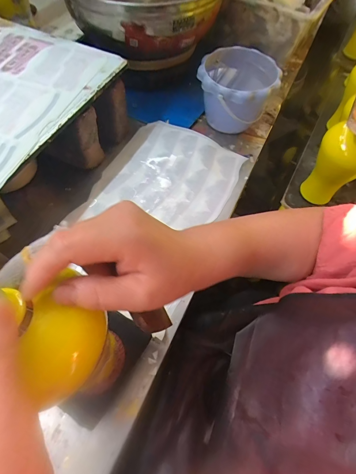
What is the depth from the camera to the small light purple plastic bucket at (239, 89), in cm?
59.4
